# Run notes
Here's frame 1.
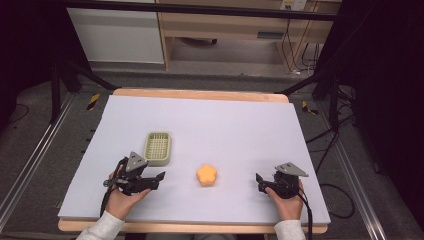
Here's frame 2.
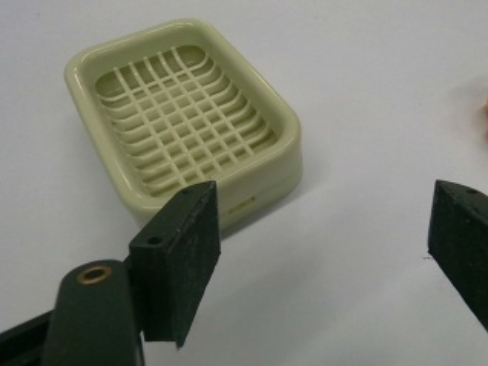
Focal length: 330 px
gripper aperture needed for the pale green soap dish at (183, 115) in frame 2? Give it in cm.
8.4
